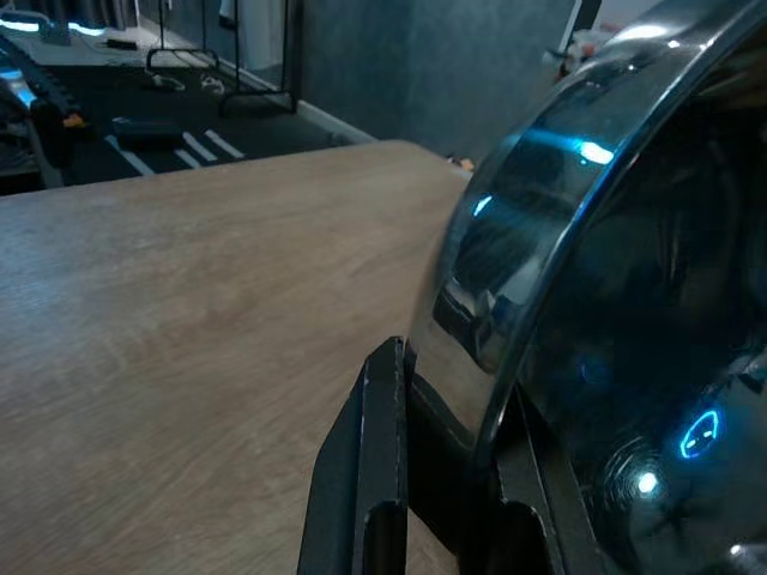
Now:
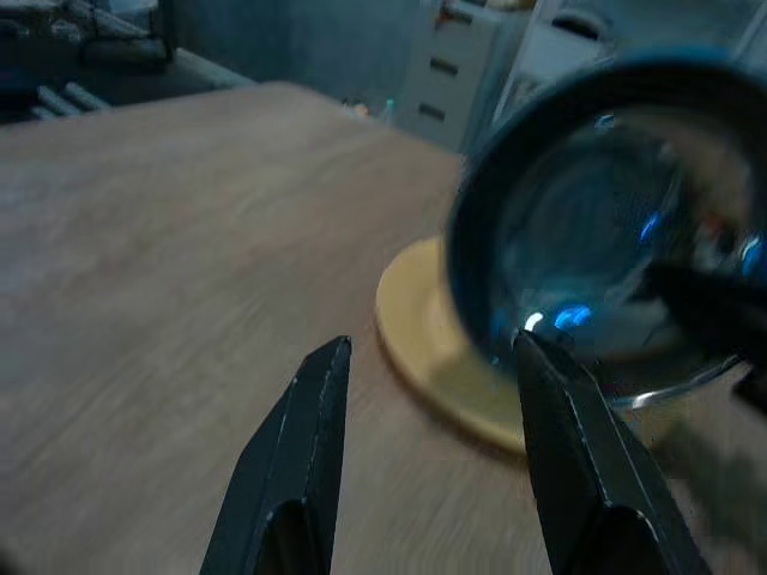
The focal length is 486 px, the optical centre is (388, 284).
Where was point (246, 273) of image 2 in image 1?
[348, 342]
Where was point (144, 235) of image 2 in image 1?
[254, 291]
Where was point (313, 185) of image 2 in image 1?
[423, 249]
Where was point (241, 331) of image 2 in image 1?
[337, 408]
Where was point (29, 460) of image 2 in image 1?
[114, 532]
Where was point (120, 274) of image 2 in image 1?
[226, 331]
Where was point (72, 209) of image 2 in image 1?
[192, 259]
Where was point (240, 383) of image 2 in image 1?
hidden
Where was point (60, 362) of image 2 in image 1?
[159, 422]
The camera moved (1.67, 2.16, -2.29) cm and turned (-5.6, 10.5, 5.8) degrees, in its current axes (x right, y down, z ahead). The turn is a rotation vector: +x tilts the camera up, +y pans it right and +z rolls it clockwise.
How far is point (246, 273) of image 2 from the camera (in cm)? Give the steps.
Match in image 1: (348, 342)
Lens distortion: small
With the camera's turn undone = (348, 342) rotated by (5.6, -10.5, -5.8) degrees = (261, 304)
Disparity in y = 304 − 273 = 31 px
Pixels from centre = 304 − 284 = 20 px
Depth = (focal length × move down − pixels from centre × move ahead) / disparity = (486 × 2.16 − 20 × (-2.29)) / 31 = (1049.76 − (-45.8)) / 31 = 1095.56 / 31 = 35.3 cm
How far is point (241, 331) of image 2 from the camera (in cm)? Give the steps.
Match in image 1: (337, 408)
Lens distortion: small
With the camera's turn undone = (337, 408) rotated by (5.6, -10.5, -5.8) degrees = (257, 371)
Disparity in y = 371 − 331 = 40 px
Pixels from centre = 371 − 284 = 87 px
Depth = (focal length × move down − pixels from centre × move ahead) / disparity = (486 × 2.16 − 87 × (-2.29)) / 40 = (1049.76 − (-199.23)) / 40 = 1248.99 / 40 = 31.2 cm
